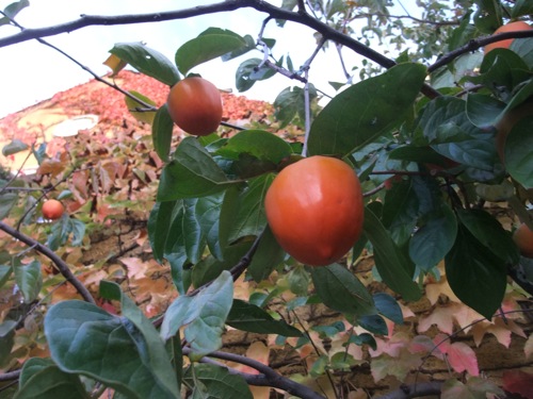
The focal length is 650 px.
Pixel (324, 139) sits 0.476 m from the camera.
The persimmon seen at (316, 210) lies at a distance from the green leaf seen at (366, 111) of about 0.080 m.
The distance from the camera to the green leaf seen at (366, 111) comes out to 0.454 m.
